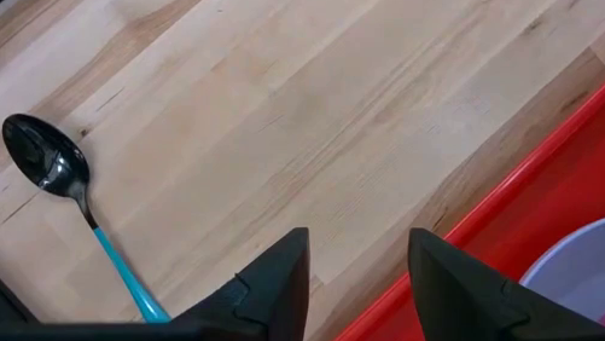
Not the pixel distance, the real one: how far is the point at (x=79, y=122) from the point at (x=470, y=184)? 29.8 cm.
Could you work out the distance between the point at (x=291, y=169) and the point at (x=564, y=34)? 23.9 cm.
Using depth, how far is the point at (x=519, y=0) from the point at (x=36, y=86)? 37.4 cm.
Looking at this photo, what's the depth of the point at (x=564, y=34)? 29.5 cm.
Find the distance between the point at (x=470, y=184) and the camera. 29.2 cm.
